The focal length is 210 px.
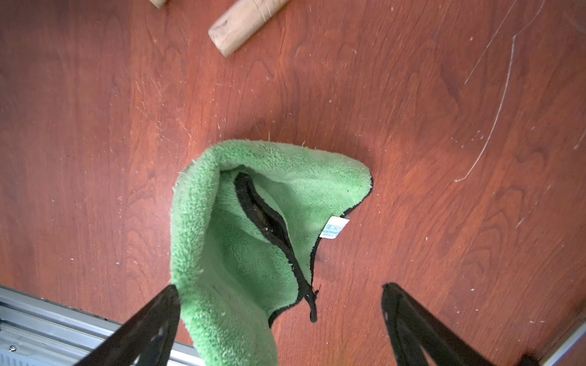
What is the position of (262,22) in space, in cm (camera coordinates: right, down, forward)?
(-1.7, -12.4, 17.4)

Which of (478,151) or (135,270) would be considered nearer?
(478,151)

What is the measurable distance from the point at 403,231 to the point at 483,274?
9.5 cm

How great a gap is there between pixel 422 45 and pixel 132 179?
1.018ft

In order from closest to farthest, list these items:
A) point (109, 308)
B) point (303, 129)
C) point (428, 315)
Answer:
point (428, 315) → point (303, 129) → point (109, 308)

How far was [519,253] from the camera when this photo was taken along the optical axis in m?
0.205

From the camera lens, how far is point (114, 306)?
0.273m

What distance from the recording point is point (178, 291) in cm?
9.4

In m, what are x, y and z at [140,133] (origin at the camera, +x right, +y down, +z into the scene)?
(-0.149, -0.045, 0.216)

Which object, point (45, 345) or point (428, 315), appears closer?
point (428, 315)

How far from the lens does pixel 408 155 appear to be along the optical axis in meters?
0.195

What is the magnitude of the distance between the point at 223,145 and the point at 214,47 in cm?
12.6

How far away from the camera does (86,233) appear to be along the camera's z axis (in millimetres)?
252

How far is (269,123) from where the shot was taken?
20.0 cm

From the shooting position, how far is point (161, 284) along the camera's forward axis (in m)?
0.257

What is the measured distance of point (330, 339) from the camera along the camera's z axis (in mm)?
251

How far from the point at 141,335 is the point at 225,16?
0.198m

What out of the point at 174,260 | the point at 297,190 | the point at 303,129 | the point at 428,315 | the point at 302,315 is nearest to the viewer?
the point at 428,315

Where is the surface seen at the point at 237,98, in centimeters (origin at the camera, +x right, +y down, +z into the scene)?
(-4.3, -7.3, 19.9)

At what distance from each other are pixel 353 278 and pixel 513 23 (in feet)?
0.833

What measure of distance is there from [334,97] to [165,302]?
0.185m

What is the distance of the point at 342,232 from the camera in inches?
8.59

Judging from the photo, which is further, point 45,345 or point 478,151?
point 45,345
